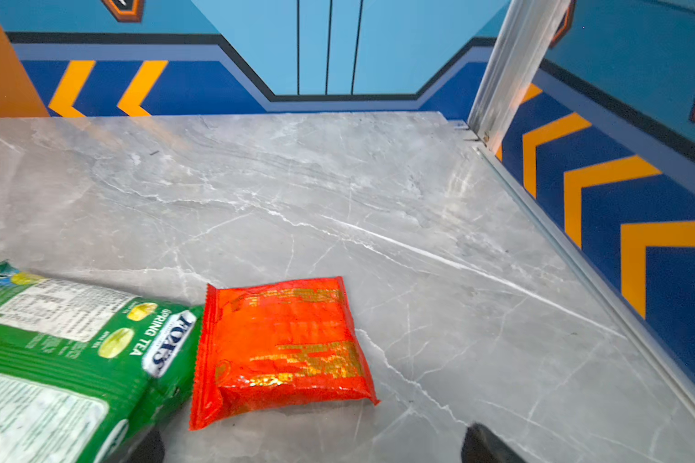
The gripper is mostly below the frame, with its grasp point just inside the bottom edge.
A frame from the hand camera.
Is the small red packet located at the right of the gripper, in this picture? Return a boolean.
False

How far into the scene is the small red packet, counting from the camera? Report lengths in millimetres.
Maybe 172 mm.

